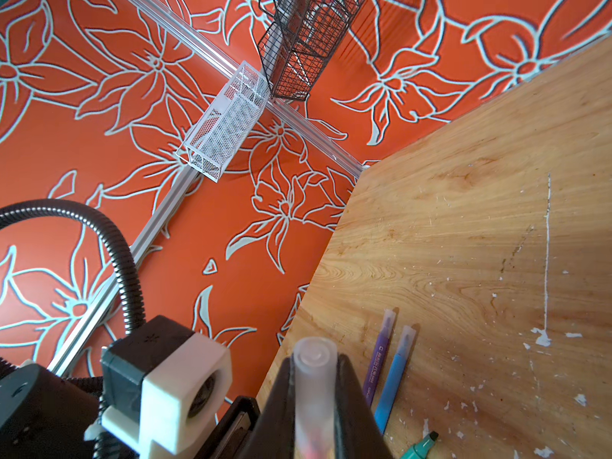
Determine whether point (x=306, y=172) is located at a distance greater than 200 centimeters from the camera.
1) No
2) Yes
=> 1)
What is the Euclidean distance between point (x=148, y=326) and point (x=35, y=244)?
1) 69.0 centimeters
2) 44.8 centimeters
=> 1)
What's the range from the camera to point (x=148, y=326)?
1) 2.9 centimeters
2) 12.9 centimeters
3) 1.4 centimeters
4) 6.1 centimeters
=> 2)
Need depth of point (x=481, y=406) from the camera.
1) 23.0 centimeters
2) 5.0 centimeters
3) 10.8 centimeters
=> 1)
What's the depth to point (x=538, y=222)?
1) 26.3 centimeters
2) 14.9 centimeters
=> 1)
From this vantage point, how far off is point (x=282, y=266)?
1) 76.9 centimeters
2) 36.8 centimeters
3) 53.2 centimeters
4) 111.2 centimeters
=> 1)
